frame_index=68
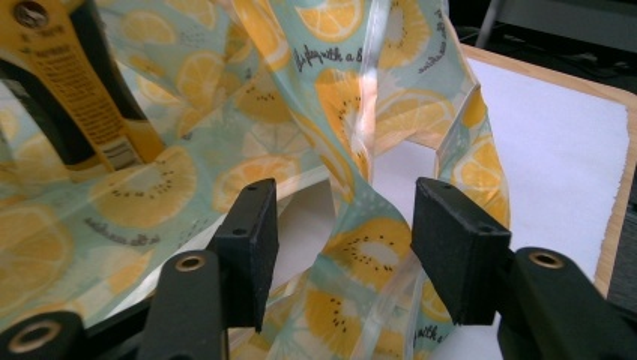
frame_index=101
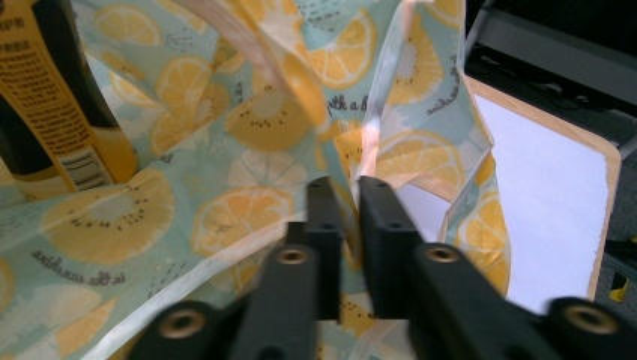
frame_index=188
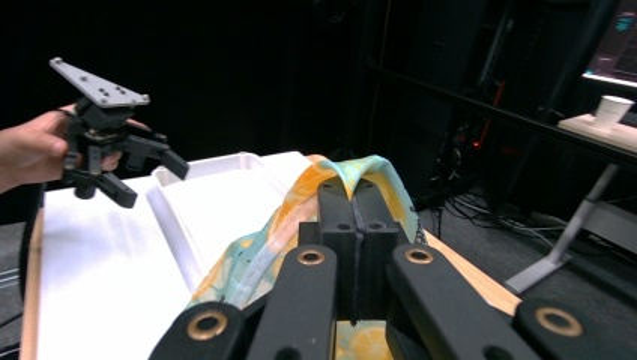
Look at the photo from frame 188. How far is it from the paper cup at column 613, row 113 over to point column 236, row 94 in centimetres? Approx. 131.8 centimeters.
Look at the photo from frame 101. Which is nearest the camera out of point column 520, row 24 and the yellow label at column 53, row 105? The yellow label at column 53, row 105.
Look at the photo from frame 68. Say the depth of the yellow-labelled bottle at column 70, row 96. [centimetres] Approx. 16.9 centimeters.
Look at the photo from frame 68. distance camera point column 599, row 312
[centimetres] Approx. 5.1 centimeters.
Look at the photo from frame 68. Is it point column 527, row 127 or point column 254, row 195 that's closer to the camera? Point column 254, row 195.
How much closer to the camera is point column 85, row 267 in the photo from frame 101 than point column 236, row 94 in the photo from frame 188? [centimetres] 122.9 centimeters.
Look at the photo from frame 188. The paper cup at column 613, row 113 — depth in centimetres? Approx. 100.4 centimeters.
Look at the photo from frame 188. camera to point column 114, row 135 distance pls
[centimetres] Approx. 38.6 centimeters.
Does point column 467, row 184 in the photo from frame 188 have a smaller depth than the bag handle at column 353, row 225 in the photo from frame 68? No.
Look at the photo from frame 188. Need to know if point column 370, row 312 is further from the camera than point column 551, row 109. No.
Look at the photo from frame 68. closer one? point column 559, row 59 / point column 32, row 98 Point column 32, row 98.
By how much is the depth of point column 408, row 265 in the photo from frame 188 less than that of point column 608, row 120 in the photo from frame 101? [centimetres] 153.6 centimeters.
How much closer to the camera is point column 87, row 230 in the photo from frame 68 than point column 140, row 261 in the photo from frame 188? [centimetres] 27.3 centimeters.
